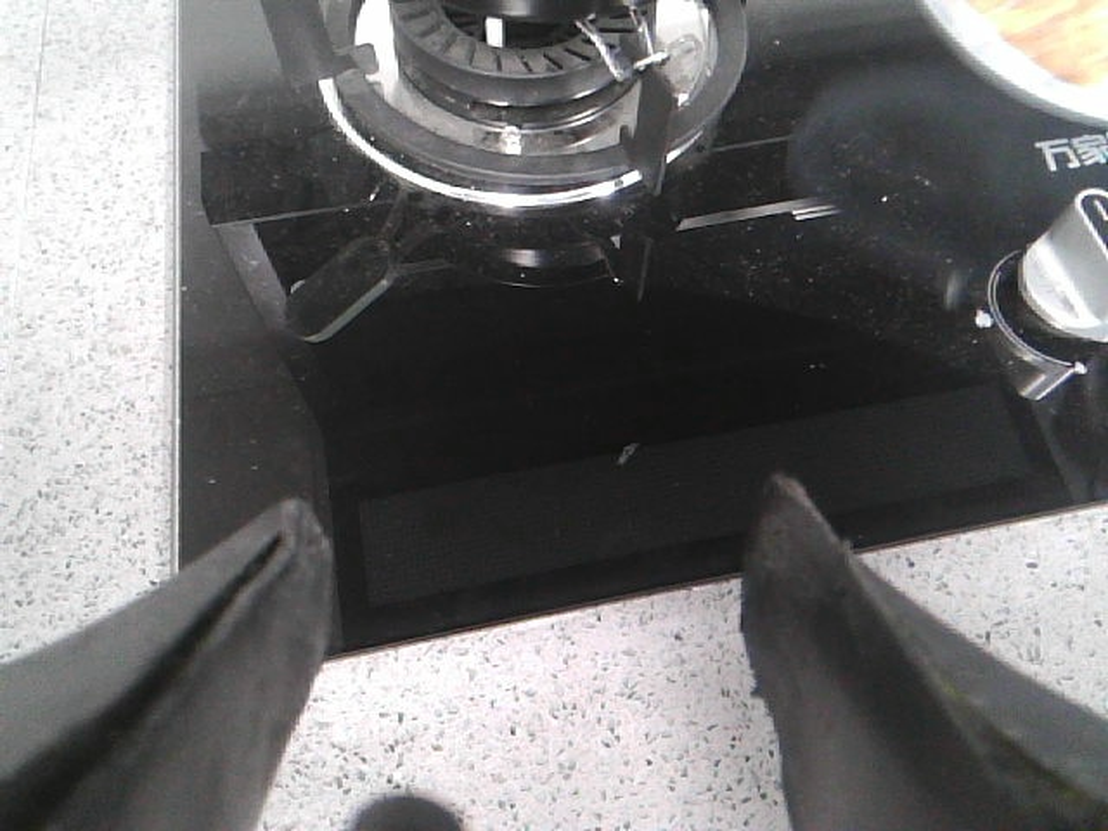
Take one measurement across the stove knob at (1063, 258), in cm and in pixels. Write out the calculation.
True span ≈ 4.1 cm
Endpoints: (1063, 212), (1063, 333)
Span in the image = 333 - 212 = 121 px
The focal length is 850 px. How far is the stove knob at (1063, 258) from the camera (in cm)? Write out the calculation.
Distance from the camera = focal length * true span / span in the image = 850 * 4.1 / 121 = 28.8 cm
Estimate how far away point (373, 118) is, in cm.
33.2
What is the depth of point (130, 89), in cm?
36.4
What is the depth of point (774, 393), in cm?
29.4
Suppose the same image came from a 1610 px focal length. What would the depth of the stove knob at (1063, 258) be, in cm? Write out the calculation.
Distance from the camera = focal length * true span / span in the image = 1610 * 4.1 / 121 = 54.6 cm
